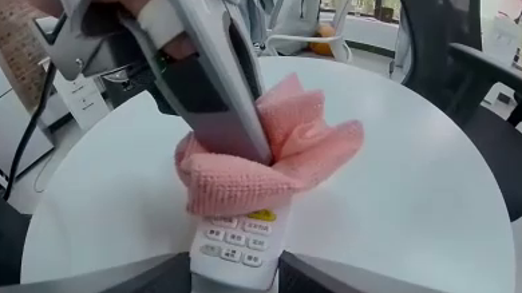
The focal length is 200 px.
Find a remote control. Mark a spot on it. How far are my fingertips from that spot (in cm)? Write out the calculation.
Where the fingertips would meet: at (225, 251), depth ~ 10.7 cm
Remote control: at (237, 252), depth ~ 8.7 cm
Forward = object depth - fingertip depth = 8.7 - 10.7 = -2.0 cm
Right of the fingertips ~ 0.7 cm
Down from the fingertips ~ -0.9 cm
Distance = sqrt(forward**2 + right**2 + down**2) = sqrt((-2.0)**2 + 0.7**2 + (-0.9)**2) = 2.3 cm
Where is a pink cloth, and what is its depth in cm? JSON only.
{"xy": [246, 190], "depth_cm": 11.2}
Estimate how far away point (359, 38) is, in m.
2.18
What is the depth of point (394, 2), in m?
1.79
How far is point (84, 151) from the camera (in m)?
0.24
